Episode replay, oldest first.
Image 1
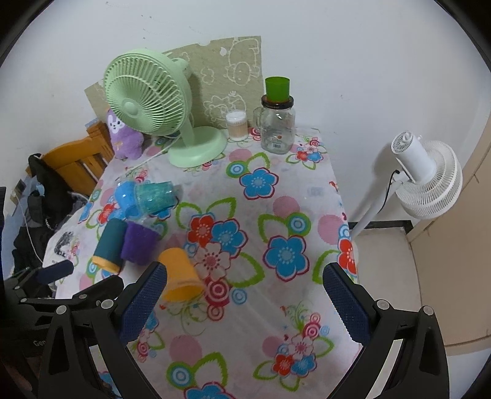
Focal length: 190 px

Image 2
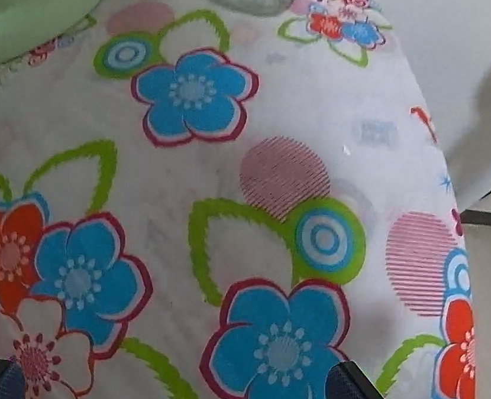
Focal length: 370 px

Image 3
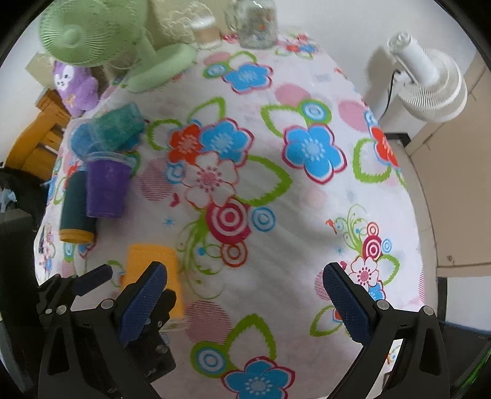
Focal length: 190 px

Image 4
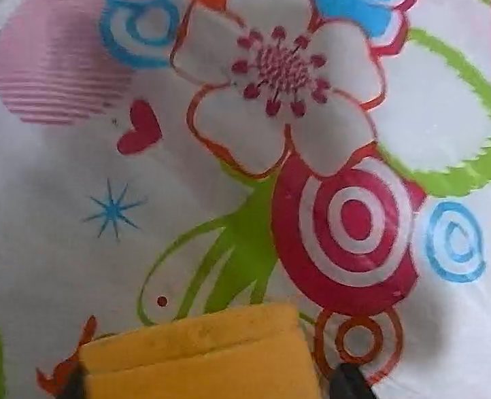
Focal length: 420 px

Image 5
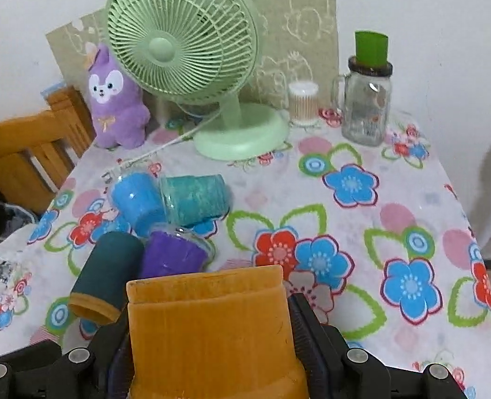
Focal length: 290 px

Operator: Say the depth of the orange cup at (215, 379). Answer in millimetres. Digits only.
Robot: 66
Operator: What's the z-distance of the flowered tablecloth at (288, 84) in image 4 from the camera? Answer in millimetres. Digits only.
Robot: 132
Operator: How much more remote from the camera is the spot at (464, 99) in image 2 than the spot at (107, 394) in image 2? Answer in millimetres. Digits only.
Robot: 405
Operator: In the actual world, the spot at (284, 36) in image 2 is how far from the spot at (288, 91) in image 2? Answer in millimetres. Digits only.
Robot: 65
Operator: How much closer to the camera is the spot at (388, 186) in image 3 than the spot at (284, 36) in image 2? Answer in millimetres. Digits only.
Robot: 89
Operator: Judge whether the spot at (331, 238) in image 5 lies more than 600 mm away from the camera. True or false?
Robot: False
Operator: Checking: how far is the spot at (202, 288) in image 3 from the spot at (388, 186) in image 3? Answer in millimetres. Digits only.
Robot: 257
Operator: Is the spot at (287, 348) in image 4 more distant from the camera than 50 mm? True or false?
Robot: True
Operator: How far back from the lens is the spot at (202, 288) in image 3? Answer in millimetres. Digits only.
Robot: 191
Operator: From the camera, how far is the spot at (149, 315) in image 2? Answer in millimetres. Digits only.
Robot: 171
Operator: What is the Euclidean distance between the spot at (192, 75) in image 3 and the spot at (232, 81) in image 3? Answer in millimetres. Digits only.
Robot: 89
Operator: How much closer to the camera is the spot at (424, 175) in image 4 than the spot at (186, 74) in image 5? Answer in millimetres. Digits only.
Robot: 206
